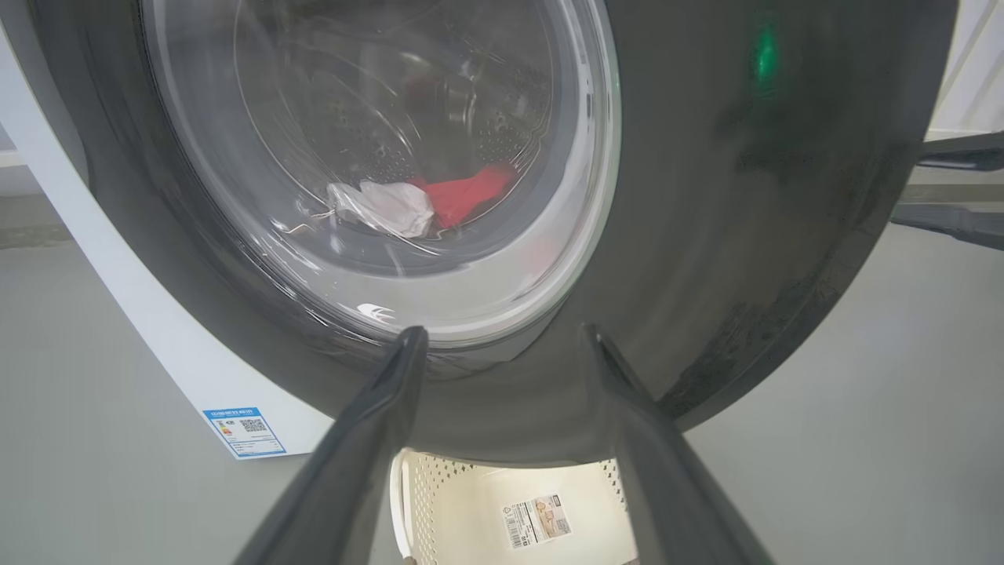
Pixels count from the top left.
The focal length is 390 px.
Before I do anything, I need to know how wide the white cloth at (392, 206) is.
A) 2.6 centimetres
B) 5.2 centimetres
B)
